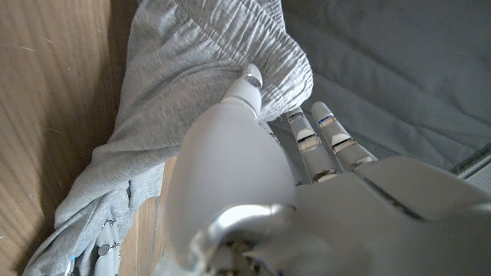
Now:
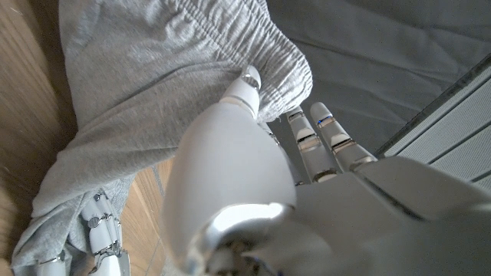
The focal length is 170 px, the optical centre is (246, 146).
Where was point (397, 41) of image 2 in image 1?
[392, 131]
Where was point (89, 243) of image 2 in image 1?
[93, 272]
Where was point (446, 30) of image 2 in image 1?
[432, 132]
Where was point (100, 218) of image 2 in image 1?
[110, 246]
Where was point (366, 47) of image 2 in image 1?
[367, 130]
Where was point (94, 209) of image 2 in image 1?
[108, 236]
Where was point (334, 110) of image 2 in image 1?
hidden
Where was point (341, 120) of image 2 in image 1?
hidden
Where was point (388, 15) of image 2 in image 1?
[386, 111]
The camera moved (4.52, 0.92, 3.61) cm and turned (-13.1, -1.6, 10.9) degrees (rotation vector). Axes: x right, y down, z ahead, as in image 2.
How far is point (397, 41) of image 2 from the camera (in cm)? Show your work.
Same point in image 1: (392, 131)
Lens distortion: small, but non-square pixels can throw off triangulation
Depth ≈ 43.0 cm
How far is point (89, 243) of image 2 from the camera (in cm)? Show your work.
Same point in image 1: (93, 272)
Lens distortion: small, but non-square pixels can throw off triangulation
Depth ≈ 24.0 cm
